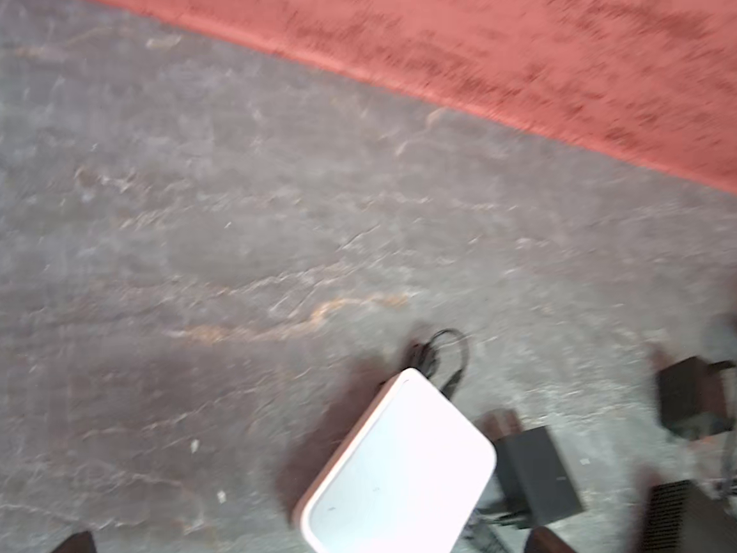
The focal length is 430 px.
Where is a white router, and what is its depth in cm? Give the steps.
Pixel: (380, 516)
Edges: (337, 450), (457, 538)
Span in pixels = √((457 − 337)² + (538 − 450)²) = 149 px
Actual span ≈ 7.6 cm
Depth = focal length × actual span / span in pixels = 430 × 7.6 / 149 = 21.9 cm
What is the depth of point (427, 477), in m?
0.23
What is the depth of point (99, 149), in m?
0.32
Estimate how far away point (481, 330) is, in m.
0.33
